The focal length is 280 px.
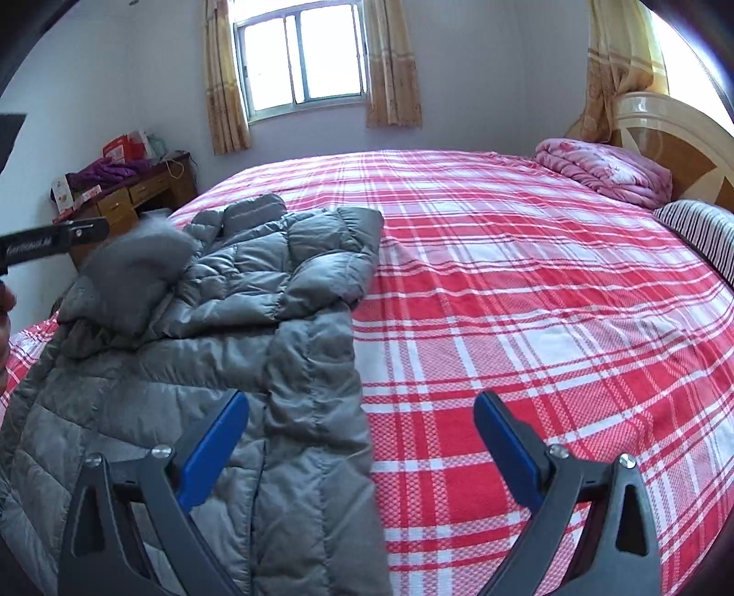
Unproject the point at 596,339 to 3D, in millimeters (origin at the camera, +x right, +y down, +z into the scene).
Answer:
(207, 23, 178)

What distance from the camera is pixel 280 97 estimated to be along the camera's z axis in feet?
5.35

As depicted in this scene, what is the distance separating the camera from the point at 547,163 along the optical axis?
33.07 inches

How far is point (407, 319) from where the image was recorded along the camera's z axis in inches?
9.17

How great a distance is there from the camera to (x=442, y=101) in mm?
1512

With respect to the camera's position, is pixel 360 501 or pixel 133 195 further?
pixel 133 195

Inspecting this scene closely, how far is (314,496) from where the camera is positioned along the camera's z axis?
105 millimetres

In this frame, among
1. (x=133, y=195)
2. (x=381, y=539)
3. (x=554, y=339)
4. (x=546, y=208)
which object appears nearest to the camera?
(x=381, y=539)

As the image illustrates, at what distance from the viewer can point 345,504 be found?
0.329 ft

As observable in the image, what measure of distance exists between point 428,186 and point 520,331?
18.32 inches

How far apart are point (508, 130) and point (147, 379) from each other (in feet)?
7.83

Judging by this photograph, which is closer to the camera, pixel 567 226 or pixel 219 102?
pixel 567 226

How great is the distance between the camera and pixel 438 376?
18.3 cm

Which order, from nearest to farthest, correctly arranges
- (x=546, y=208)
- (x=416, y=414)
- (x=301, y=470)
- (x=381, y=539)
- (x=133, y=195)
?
1. (x=381, y=539)
2. (x=301, y=470)
3. (x=416, y=414)
4. (x=546, y=208)
5. (x=133, y=195)

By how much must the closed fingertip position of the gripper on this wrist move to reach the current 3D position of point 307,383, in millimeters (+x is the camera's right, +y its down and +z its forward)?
(-30, 4, 29)

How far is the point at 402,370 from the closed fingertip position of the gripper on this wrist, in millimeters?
68

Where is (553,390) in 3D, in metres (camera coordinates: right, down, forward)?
(0.134, 0.053, 0.153)

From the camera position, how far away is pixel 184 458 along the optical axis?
6.2cm

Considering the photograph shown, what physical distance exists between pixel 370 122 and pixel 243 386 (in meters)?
2.04

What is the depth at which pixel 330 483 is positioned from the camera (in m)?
0.11

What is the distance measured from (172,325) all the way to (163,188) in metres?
2.04

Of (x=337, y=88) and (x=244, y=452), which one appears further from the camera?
(x=337, y=88)

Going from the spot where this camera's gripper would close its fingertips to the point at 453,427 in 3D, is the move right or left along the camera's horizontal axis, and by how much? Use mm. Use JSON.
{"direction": "right", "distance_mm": 55}

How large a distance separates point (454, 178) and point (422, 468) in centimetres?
68.3

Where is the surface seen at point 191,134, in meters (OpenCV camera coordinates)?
(-1.360, -1.468, 1.669)

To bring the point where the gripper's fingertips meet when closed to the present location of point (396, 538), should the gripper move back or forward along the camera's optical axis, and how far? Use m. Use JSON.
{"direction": "back", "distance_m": 0.028}

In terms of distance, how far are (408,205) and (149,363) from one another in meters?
0.45
